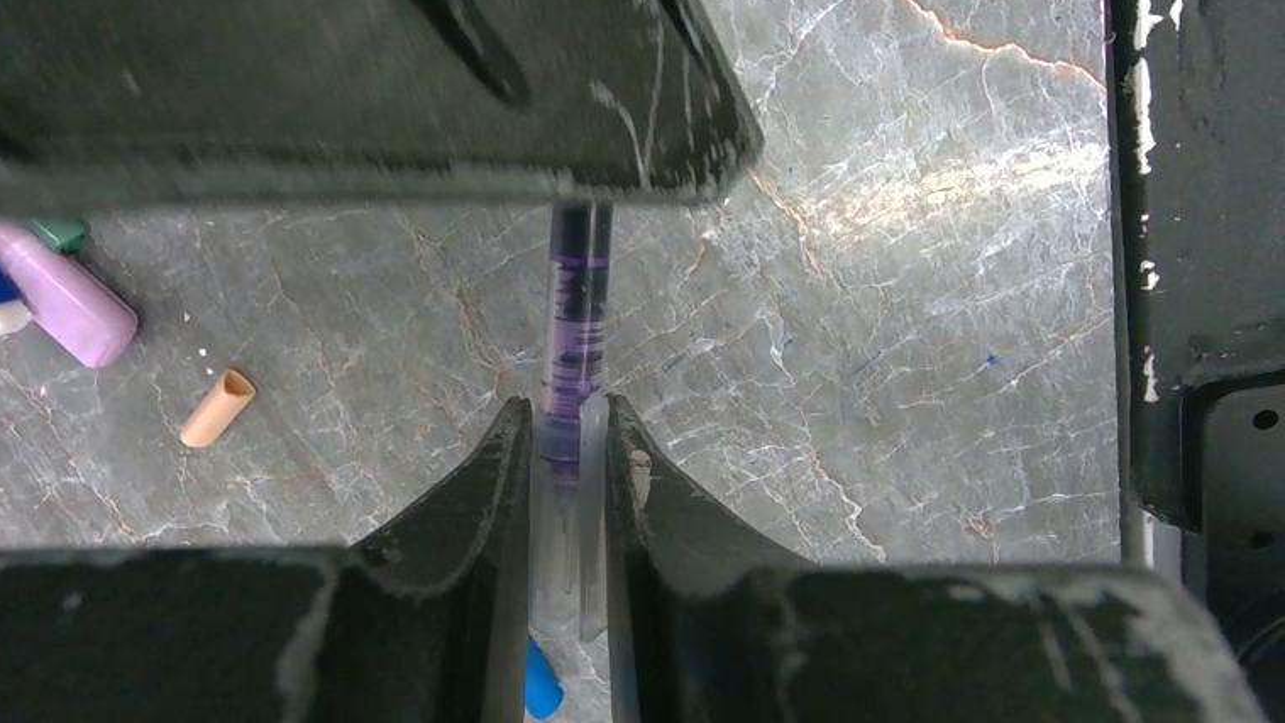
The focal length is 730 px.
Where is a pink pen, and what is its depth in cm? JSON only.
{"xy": [80, 312], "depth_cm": 23.9}
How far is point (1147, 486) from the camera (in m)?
0.22
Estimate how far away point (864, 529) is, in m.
0.24
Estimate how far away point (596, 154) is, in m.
0.07
